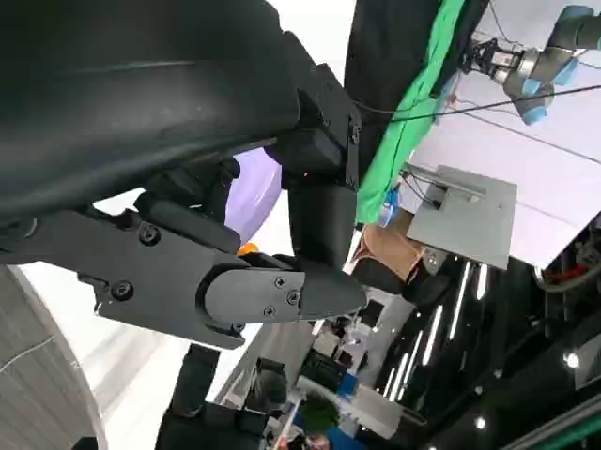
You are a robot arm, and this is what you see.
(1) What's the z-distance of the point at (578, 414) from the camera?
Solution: 2.36 metres
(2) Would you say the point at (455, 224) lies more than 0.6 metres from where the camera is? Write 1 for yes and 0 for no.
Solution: 1
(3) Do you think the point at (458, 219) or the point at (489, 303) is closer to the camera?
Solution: The point at (458, 219)
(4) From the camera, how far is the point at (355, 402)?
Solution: 5.41 metres
